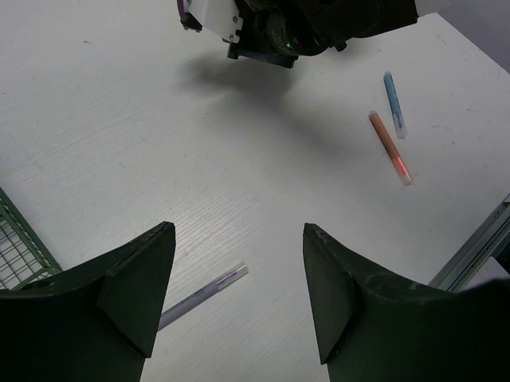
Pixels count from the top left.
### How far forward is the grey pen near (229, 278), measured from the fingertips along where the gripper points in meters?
Approx. 0.063 m

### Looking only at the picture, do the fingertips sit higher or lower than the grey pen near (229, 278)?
Higher

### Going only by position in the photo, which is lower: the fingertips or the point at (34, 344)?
The point at (34, 344)

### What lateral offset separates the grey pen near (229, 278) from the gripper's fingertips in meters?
0.017 m left

